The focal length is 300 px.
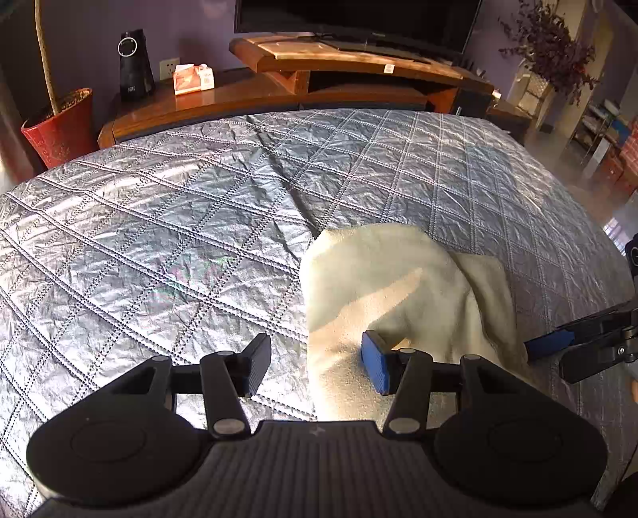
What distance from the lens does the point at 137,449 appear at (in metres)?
0.046

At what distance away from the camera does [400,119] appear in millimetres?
545

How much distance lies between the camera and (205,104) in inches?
26.60

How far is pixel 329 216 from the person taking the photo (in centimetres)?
33.3

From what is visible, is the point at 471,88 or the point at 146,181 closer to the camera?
the point at 146,181

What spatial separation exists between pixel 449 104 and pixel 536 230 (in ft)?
2.921

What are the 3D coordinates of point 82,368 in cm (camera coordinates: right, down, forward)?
(-20.3, 8.5, 19.0)

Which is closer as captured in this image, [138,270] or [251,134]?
[138,270]

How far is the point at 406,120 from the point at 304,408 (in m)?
0.577

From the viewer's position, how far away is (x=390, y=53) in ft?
2.570

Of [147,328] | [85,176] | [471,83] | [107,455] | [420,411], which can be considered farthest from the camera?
[471,83]

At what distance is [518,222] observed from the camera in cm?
39.8

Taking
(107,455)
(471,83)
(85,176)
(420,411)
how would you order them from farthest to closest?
(471,83) > (85,176) > (420,411) > (107,455)

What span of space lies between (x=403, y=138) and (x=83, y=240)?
52.6 centimetres

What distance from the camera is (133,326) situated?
223 millimetres

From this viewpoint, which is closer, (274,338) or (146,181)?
(274,338)

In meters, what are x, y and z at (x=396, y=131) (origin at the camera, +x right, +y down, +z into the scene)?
(0.151, -0.262, 0.501)

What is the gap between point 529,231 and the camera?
1.277ft

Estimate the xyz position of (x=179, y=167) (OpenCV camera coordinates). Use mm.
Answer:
(-186, -141, 358)

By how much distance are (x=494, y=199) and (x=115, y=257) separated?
0.544 metres

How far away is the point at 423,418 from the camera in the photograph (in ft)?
0.207

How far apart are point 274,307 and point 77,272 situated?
0.221 metres

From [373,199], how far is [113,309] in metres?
0.319
